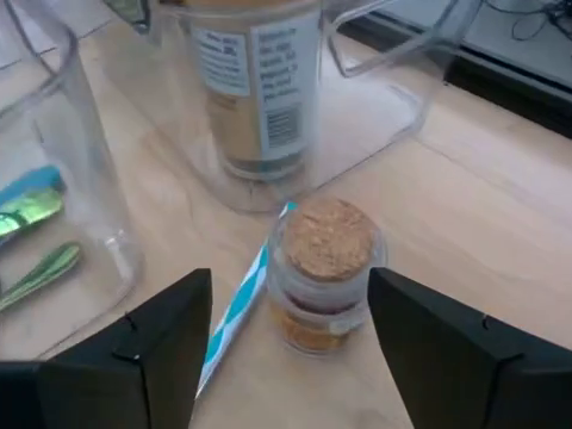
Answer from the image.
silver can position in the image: Silver can not found
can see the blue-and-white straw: True
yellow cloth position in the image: Yellow cloth not found
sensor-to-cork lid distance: 0.121 meters
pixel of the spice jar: (250, 82)
